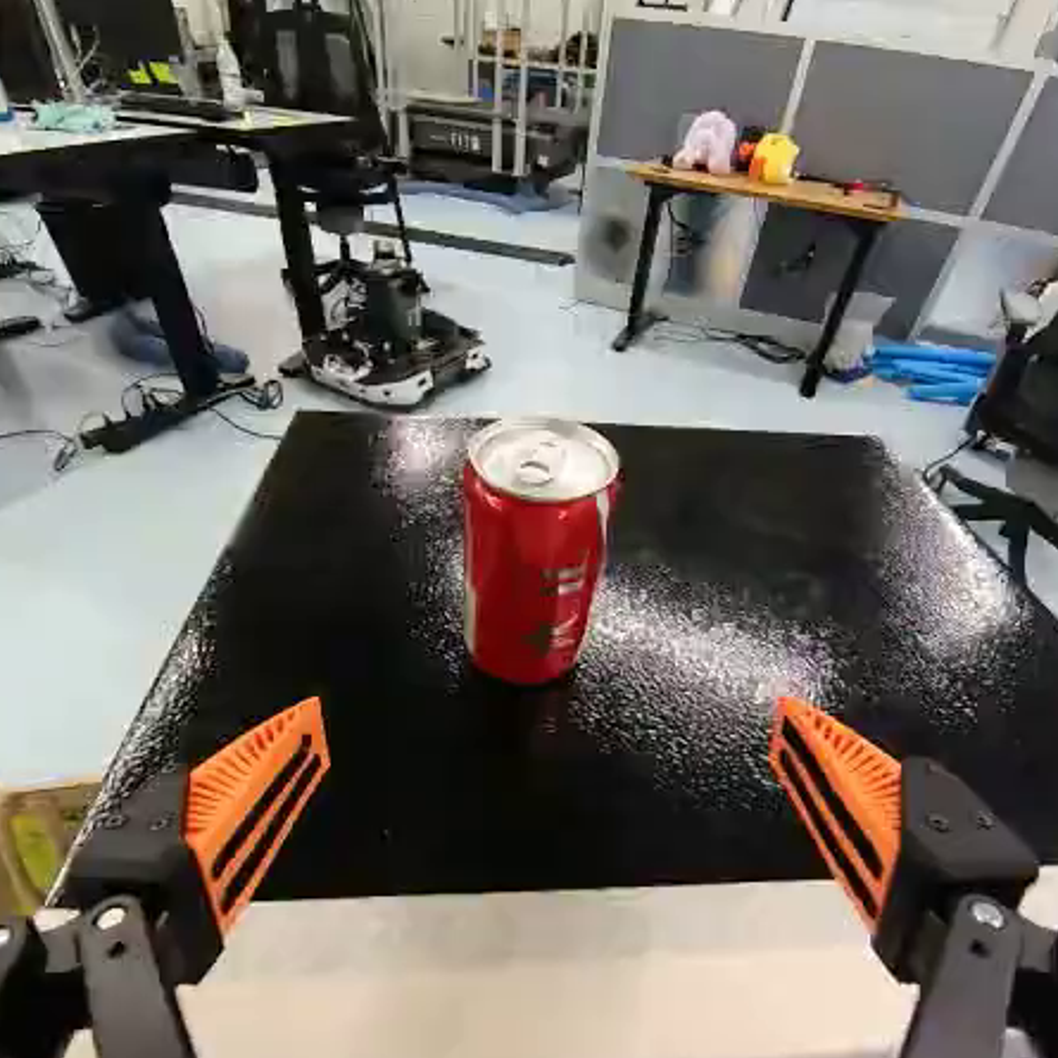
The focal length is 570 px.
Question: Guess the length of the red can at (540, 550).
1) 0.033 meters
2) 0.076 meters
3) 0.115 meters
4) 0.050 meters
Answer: 3) 0.115 meters

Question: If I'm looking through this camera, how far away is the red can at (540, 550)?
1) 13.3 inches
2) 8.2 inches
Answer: 2) 8.2 inches

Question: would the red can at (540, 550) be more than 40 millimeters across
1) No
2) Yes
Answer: 2) Yes

